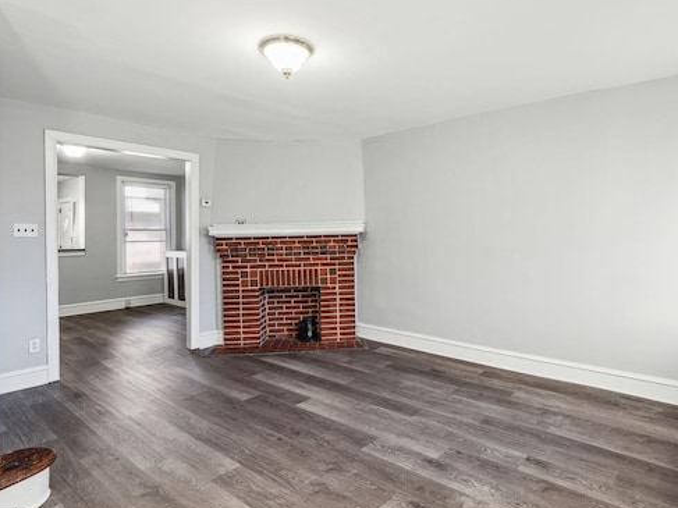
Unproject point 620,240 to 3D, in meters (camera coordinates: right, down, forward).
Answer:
(2.14, -0.11, 2.93)

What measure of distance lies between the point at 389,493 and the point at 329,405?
3.47 ft

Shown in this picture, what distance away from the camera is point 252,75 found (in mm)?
2903

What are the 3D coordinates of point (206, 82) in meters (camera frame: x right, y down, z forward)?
(-0.98, -1.28, 3.05)

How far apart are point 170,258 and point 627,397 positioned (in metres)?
6.60

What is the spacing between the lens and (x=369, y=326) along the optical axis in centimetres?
474

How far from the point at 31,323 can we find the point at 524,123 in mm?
4490

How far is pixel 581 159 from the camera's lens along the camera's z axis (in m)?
3.08

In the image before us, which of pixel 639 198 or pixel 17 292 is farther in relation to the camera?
pixel 17 292

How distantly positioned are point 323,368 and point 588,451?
7.21ft

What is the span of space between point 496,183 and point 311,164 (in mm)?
2128

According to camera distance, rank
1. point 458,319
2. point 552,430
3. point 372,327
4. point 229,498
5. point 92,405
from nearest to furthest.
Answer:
point 229,498 < point 552,430 < point 92,405 < point 458,319 < point 372,327

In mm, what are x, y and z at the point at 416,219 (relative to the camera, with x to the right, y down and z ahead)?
(839, -374, 4228)

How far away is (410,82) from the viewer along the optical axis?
2969mm

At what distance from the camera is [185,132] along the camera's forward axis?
4.39 m

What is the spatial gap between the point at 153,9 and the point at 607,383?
389 centimetres

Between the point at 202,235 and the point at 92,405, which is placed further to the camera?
the point at 202,235

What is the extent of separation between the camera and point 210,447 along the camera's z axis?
2449 millimetres

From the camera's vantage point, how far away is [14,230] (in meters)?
3.47

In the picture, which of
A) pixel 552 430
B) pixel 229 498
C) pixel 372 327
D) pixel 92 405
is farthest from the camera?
pixel 372 327

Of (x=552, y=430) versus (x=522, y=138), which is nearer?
(x=552, y=430)

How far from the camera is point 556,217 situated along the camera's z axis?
324cm

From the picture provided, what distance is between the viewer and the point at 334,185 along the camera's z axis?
4727 mm
